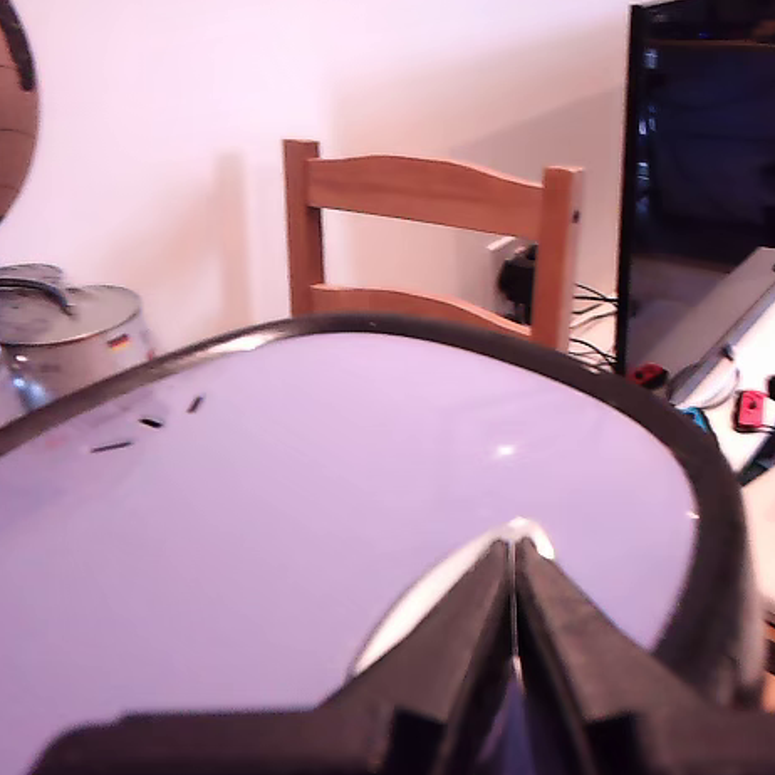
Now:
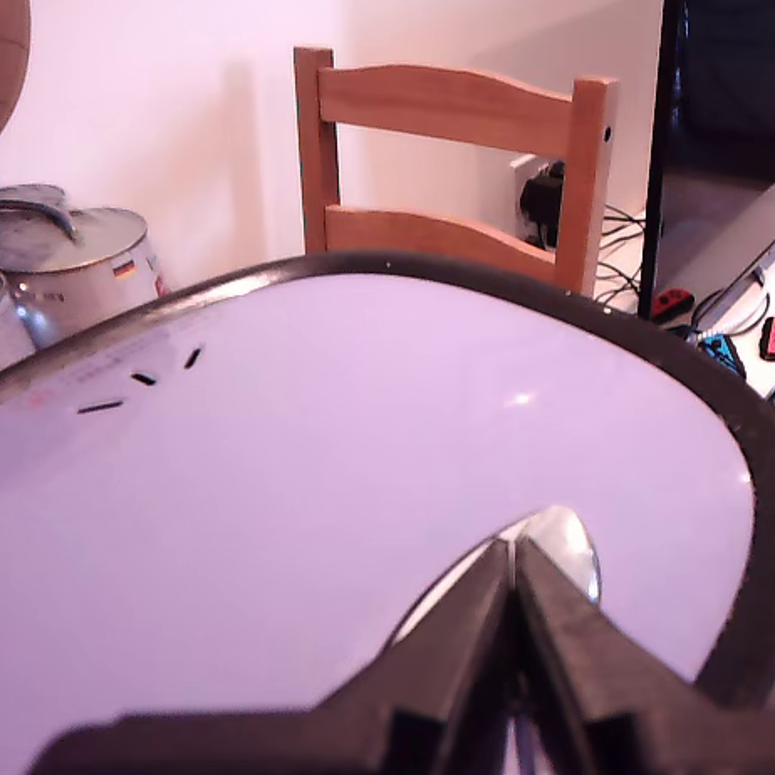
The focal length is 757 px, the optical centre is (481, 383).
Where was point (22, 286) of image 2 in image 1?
[19, 357]
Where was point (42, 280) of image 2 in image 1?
[39, 352]
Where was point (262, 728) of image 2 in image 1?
on the gripper
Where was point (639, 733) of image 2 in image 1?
on the gripper
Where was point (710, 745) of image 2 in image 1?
on the gripper
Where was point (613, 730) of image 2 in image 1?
on the gripper
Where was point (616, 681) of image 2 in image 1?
on the gripper
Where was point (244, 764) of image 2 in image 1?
on the gripper
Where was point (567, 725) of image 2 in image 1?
on the gripper
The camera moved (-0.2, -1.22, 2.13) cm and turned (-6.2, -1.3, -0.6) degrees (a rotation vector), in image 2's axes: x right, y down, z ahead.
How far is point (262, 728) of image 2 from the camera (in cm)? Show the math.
Match in image 1: it moves with the camera, so can't triangulate
Depth by eye ≈ 5.7 cm
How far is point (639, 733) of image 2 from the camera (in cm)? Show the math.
Match in image 1: it moves with the camera, so can't triangulate
Depth by eye ≈ 5.6 cm
